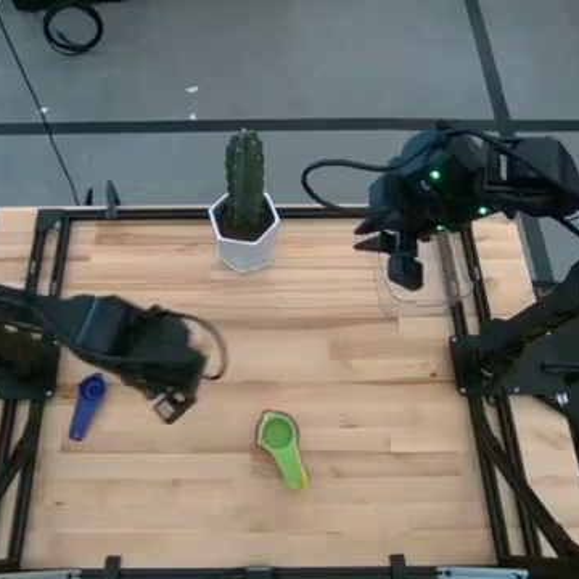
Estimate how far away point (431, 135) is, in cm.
56.0
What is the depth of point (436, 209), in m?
0.62
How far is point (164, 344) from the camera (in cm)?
61.2
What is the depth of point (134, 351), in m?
0.59
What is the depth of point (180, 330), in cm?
71.3
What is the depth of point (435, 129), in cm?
56.0
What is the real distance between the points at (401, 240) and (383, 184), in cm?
8.4
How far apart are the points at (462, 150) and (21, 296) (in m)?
0.52
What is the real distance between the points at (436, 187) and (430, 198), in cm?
5.1
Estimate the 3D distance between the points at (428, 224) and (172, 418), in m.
0.42
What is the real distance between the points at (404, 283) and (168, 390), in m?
0.34
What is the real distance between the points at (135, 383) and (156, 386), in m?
0.03
